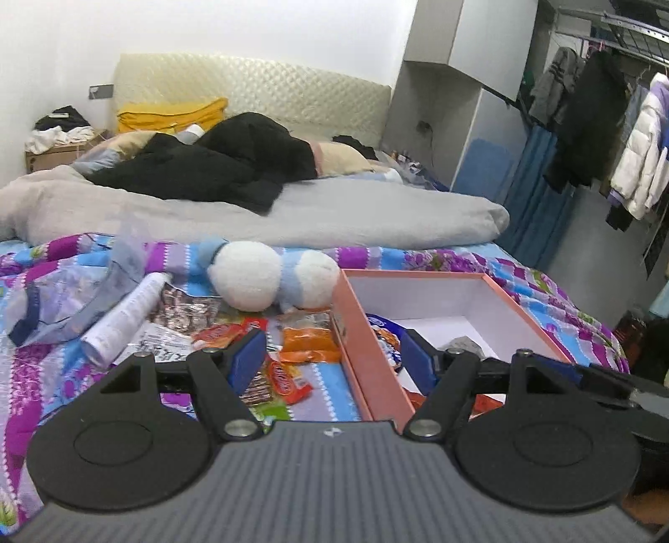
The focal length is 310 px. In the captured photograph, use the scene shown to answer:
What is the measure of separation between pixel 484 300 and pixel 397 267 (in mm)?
231

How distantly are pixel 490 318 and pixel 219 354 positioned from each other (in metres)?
0.625

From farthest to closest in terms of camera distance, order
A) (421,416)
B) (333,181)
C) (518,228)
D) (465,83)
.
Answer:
1. (518,228)
2. (465,83)
3. (333,181)
4. (421,416)

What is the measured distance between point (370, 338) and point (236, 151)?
29.31 inches

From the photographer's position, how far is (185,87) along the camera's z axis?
4.833 feet

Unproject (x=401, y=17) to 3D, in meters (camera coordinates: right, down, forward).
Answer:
(0.489, -1.796, 1.734)

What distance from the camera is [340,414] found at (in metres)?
0.402

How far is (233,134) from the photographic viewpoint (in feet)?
2.906

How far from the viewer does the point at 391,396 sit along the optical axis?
33.5 cm

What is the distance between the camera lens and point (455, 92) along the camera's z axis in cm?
190.3

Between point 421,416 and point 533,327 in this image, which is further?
point 533,327

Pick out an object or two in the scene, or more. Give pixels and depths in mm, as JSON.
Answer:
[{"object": "small red-and-orange wrapper", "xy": [287, 382], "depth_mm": 432}, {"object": "pink box", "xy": [368, 355], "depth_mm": 400}, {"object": "orange pouch", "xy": [310, 345], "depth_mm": 480}, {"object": "white tube", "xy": [126, 318], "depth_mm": 395}, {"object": "patterned bedspread", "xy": [523, 272], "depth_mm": 936}]

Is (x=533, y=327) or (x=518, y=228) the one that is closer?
(x=533, y=327)

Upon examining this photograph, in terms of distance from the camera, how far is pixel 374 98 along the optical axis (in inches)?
76.94

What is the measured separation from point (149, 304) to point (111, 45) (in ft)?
6.222

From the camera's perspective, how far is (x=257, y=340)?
12.7cm

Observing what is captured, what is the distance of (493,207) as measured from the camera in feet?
3.872

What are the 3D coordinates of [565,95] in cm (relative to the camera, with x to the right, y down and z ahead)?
(126.8, -91.9, 117.6)
